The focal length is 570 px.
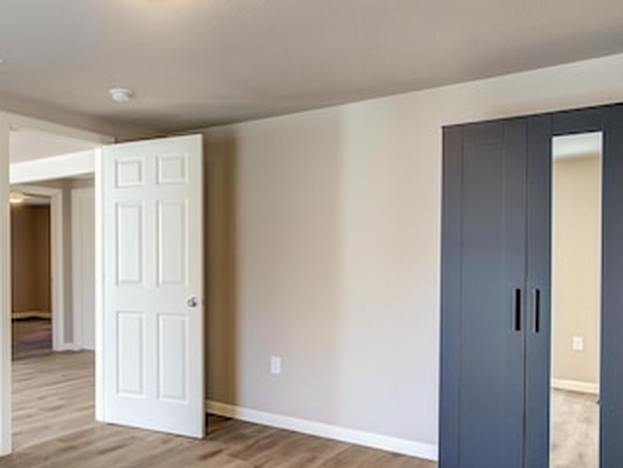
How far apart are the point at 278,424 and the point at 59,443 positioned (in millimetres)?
1602

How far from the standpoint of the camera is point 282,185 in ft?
14.3

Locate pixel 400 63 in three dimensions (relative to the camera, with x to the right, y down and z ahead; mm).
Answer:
(443, -915, 3298)

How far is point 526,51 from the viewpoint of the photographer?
3238mm

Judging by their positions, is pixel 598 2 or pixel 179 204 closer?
pixel 598 2

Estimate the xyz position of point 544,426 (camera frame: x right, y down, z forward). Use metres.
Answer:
(1.10, 0.95, 3.08)

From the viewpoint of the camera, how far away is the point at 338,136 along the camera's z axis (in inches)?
163

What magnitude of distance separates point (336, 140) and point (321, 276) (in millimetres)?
957

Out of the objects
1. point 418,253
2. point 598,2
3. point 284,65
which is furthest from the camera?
point 418,253

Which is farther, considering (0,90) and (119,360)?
(119,360)

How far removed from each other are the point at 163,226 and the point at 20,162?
11.9 feet

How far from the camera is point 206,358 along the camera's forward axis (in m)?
4.65

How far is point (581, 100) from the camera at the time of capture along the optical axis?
347cm

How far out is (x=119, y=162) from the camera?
4.19m

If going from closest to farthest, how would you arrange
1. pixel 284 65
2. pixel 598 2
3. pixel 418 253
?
1. pixel 598 2
2. pixel 284 65
3. pixel 418 253

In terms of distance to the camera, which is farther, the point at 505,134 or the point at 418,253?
the point at 418,253

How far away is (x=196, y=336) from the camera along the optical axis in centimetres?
394

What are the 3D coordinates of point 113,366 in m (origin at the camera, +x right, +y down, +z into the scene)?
(-1.53, 1.02, 4.19)

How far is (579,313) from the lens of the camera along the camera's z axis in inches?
120

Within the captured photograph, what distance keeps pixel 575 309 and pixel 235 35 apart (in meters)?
2.08

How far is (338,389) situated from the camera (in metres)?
4.08

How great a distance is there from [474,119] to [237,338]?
2283 mm

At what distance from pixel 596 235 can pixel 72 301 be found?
6452 millimetres
